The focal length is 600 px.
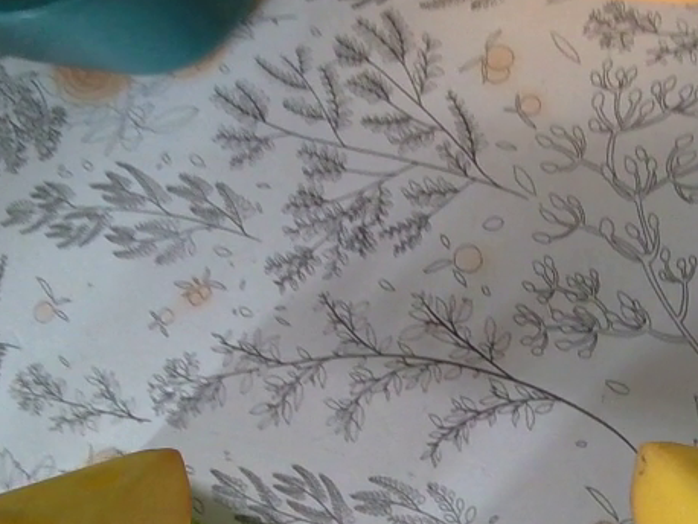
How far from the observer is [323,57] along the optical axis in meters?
0.216

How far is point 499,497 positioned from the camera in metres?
0.174

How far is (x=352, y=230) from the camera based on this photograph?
20.2 cm

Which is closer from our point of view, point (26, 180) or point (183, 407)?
point (183, 407)

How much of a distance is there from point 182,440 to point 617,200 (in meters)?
0.163

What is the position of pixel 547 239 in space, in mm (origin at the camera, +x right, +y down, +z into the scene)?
(62, -7, 181)

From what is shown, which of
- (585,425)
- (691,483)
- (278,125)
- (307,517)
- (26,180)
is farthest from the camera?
(26,180)

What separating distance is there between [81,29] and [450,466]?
6.84 inches

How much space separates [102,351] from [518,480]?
15.1cm

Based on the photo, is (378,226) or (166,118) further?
(166,118)

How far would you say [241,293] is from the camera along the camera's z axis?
8.28 inches

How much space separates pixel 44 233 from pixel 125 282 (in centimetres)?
4.3

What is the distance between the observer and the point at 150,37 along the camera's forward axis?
0.650ft

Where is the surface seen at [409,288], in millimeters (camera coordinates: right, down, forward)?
(20, 9, 192)

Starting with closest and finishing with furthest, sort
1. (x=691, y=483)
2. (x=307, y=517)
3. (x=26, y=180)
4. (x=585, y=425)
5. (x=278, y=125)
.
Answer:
1. (x=691, y=483)
2. (x=585, y=425)
3. (x=307, y=517)
4. (x=278, y=125)
5. (x=26, y=180)

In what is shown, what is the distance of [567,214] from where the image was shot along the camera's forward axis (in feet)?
0.593

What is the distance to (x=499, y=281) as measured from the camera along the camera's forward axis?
0.184 m

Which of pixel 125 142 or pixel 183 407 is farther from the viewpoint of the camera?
pixel 125 142

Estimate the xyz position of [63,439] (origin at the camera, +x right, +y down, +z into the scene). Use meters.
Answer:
(-0.101, 0.063, 0.222)

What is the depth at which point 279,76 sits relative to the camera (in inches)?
8.67

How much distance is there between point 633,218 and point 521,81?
0.190 ft

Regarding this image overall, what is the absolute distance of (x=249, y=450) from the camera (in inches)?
7.87

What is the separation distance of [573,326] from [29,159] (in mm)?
218
